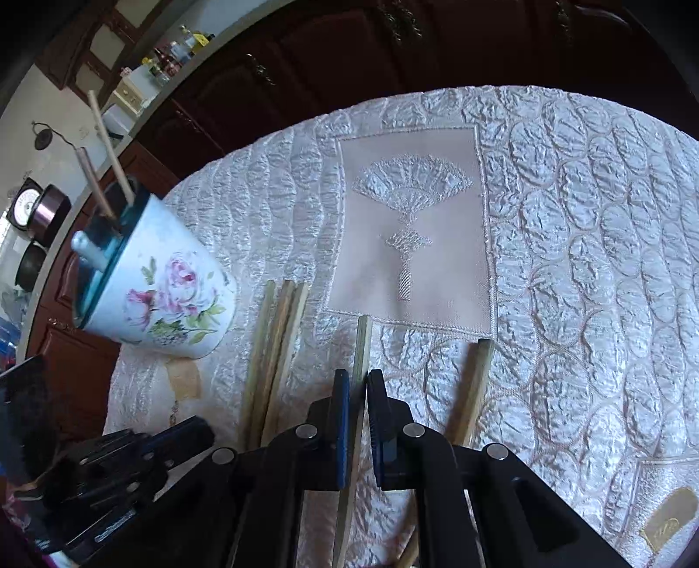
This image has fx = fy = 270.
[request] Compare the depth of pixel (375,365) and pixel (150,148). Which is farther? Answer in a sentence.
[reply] It's pixel (150,148).
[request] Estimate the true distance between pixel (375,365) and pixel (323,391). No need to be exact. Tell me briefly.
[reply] Estimated: 32 millimeters.
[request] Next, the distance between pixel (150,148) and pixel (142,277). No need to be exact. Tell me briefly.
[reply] approx 1219 millimeters
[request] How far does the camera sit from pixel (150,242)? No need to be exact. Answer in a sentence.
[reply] I'd say 125 millimeters.
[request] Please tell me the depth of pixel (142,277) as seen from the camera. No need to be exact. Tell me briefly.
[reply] Around 123 millimeters.
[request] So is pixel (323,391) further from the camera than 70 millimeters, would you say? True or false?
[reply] True
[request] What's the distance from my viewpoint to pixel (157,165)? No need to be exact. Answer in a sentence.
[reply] Pixel (157,165) sits about 846 millimeters away.
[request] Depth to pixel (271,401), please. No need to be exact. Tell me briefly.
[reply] 150 millimeters.
